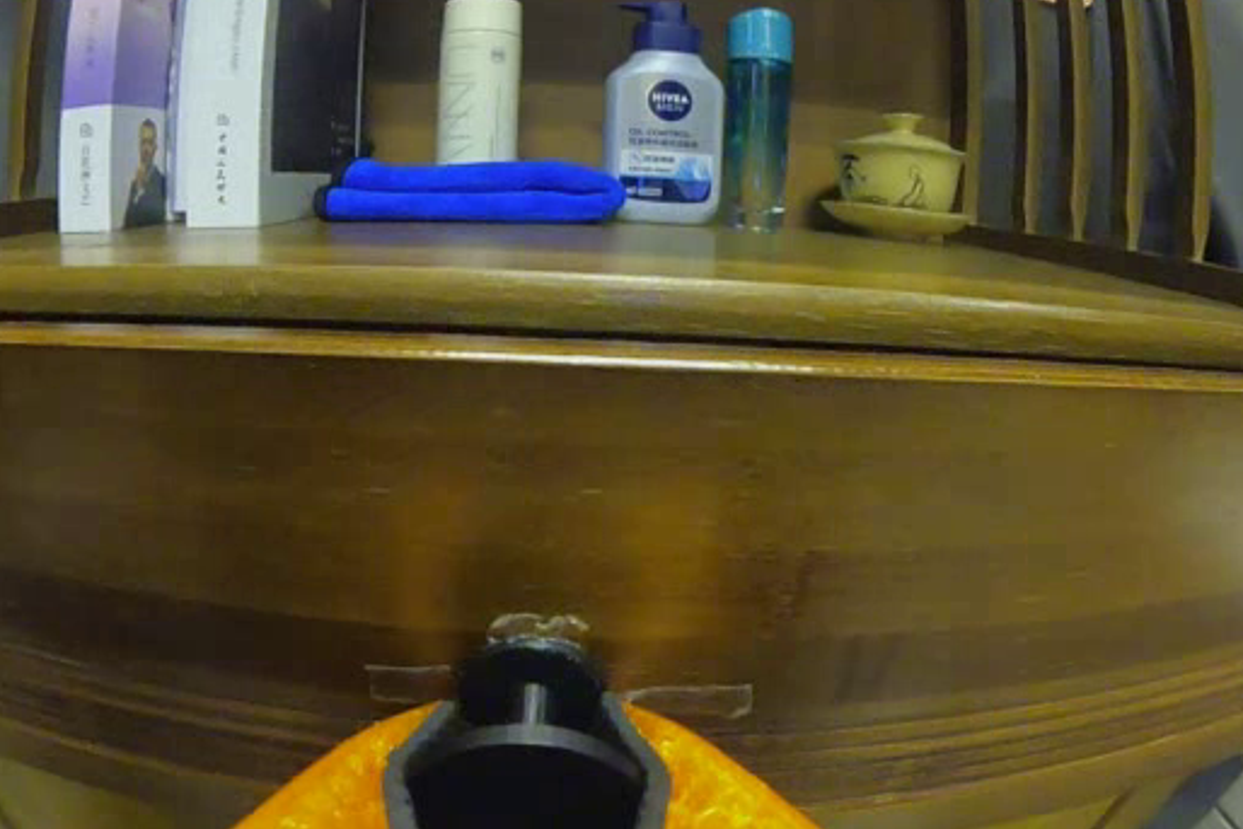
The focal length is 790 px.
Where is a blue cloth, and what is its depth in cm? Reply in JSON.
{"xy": [552, 192], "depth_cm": 33.5}
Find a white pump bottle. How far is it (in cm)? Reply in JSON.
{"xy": [487, 15], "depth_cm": 35.7}
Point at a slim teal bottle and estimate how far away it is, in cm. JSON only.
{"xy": [755, 27], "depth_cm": 35.9}
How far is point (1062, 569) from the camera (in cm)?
13.9
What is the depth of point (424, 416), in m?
0.133
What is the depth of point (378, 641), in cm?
14.9
